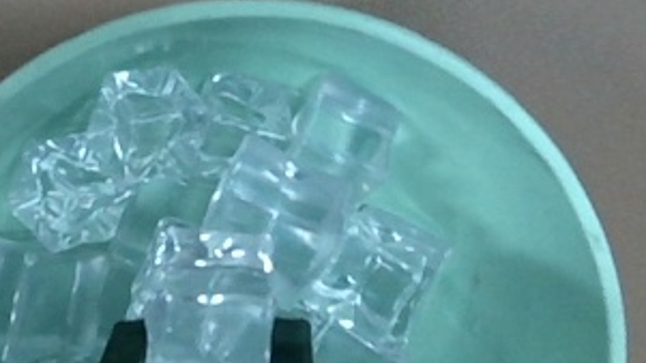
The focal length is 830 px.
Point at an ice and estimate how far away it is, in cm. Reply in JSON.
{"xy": [342, 125], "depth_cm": 16.8}
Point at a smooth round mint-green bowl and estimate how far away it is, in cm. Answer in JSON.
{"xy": [520, 336], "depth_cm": 16.6}
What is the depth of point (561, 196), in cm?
14.4
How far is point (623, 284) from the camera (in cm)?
20.1
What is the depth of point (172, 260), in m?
0.162
